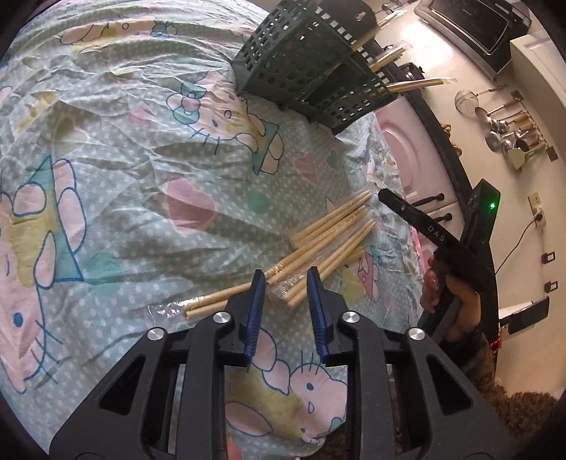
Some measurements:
> Tell me the distance from the viewpoint to point (144, 121). A rough figure will do.
The camera is separated from point (144, 121) by 109 millimetres.
> Checking: how far is point (295, 382) from my camera right now? A rough figure will do.
The picture puts point (295, 382) at a depth of 125 millimetres.
> How far is point (364, 180) located from point (258, 152)? A rough figure will do.
Measured in 3D, the distance from point (364, 180) to point (258, 152) is 198 millimetres.
> How far back from the lens is point (277, 230)? A rough figure will do.
Relative to the camera, point (277, 230) sits at a depth of 158 millimetres.
